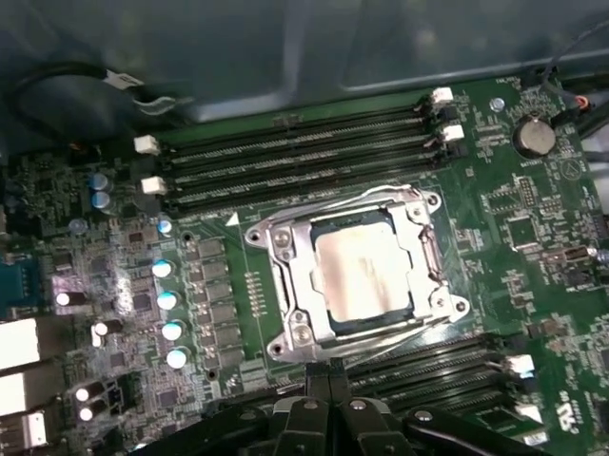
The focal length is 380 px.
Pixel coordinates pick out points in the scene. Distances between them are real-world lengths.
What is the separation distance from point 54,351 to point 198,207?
86 mm

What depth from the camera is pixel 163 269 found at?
173mm

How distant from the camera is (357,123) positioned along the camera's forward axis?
19.8cm

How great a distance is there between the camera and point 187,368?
175 millimetres

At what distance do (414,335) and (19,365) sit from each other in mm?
169

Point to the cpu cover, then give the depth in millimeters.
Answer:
(293, 275), 181 millimeters

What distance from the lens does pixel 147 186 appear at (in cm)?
16.8

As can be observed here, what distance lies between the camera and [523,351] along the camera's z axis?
0.175 meters

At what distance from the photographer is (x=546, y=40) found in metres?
0.189

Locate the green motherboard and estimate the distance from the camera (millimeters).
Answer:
(533, 238), 200 millimeters

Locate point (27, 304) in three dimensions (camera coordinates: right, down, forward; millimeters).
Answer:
(-124, 33, 168)

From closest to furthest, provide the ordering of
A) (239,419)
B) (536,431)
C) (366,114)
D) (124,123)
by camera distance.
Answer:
(239,419) → (536,431) → (124,123) → (366,114)

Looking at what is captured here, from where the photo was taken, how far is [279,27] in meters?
0.142

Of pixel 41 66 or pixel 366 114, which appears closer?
pixel 41 66

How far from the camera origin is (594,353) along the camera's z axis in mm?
194

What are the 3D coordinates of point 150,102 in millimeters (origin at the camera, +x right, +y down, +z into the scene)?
(-69, -59, 171)

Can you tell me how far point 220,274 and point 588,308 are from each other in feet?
0.629

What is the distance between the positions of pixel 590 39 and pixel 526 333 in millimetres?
159

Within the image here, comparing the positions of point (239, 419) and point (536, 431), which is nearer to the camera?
point (239, 419)
